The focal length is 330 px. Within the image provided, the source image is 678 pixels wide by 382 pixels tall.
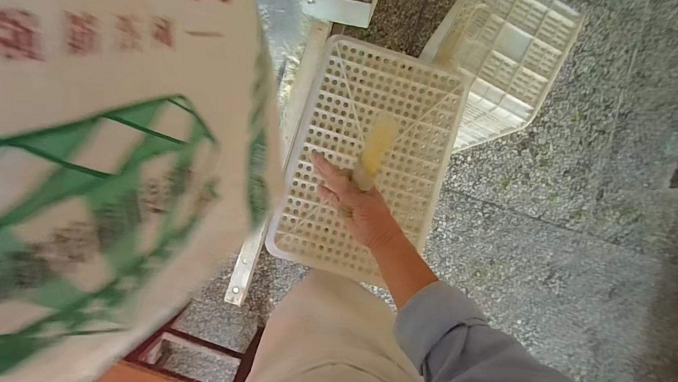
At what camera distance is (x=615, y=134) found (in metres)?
1.38

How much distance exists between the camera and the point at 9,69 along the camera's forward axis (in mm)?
116

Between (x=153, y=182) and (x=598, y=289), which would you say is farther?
(x=598, y=289)

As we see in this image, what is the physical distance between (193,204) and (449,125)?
60.9 centimetres

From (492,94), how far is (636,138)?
1.02 m

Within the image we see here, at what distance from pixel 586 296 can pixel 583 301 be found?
2.9 centimetres

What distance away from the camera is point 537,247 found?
4.461ft

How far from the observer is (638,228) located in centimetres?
139.7

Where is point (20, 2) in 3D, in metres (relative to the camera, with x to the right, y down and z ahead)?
(-0.112, -0.066, 0.112)

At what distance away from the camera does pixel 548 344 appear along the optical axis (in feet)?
4.46

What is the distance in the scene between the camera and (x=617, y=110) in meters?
1.40

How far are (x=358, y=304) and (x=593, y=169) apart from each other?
122.6cm

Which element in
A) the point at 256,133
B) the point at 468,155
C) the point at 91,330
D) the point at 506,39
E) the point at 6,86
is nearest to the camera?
the point at 6,86

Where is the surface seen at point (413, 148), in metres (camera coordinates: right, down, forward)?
(0.166, -0.095, 0.743)

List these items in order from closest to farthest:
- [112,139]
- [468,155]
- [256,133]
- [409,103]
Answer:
[112,139] < [256,133] < [409,103] < [468,155]

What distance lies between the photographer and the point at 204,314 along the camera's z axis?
1236mm

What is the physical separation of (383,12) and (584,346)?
1599mm

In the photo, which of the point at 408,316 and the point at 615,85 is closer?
the point at 408,316

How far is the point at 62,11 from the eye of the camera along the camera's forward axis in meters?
0.13

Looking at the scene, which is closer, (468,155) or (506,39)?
(506,39)

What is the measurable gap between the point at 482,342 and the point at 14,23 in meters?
0.41

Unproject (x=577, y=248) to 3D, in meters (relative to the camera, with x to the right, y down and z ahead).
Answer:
(0.971, 0.234, 1.372)

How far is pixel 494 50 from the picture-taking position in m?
0.81
